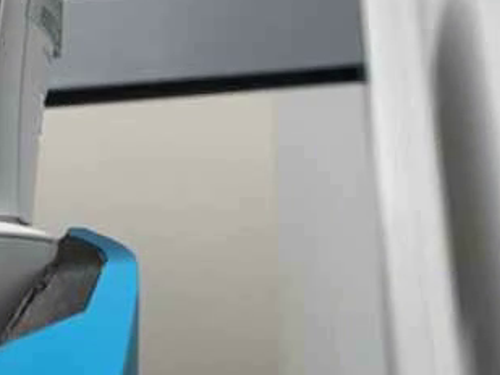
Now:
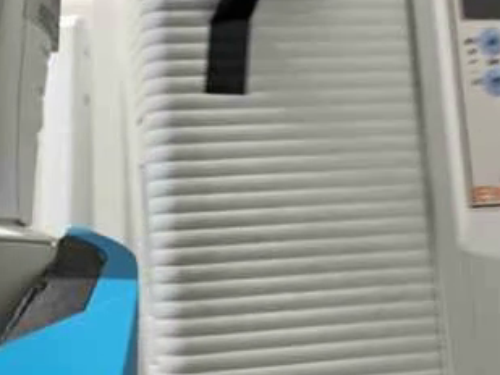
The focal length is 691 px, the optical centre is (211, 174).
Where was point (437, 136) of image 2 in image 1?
out of view
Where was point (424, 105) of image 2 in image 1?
out of view
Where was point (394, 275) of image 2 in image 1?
out of view
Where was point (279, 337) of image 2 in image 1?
out of view
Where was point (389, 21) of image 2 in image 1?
out of view
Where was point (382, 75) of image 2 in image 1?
out of view
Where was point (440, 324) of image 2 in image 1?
out of view
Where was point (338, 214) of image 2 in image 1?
out of view
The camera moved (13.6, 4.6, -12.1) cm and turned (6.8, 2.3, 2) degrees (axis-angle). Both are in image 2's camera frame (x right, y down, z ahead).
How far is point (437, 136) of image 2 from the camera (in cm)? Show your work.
Same point in image 1: out of view, so can't triangulate
Depth ≈ 36.6 cm
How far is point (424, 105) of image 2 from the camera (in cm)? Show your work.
Same point in image 1: out of view, so can't triangulate
Depth ≈ 36.6 cm
